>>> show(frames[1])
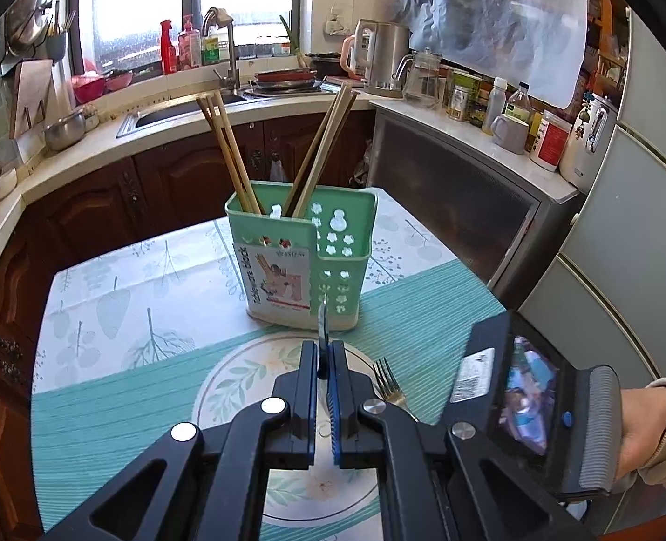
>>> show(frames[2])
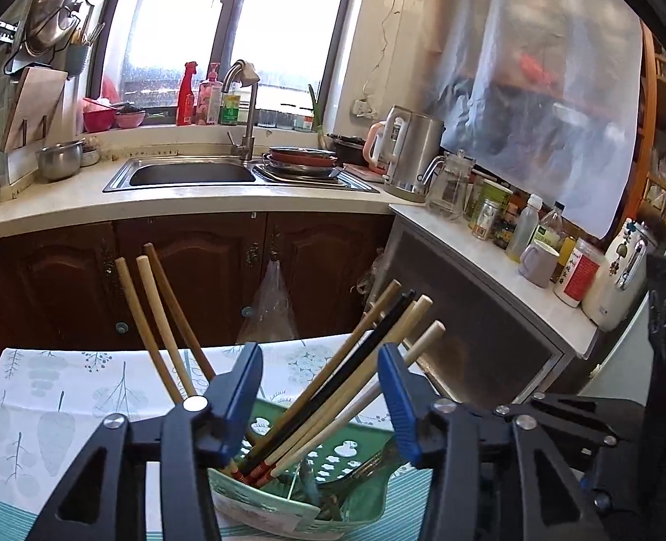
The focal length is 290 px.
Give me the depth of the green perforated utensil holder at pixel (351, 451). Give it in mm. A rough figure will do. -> 164 mm.
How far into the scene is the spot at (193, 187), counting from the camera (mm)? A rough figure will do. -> 568 mm.
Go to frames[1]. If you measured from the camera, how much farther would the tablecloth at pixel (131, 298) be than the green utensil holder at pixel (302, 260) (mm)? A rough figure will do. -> 71 mm.
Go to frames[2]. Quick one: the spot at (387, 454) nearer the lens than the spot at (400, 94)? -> Yes.
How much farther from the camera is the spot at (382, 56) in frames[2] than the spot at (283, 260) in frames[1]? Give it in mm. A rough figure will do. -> 772 mm.
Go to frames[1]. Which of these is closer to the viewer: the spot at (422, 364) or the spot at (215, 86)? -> The spot at (422, 364).
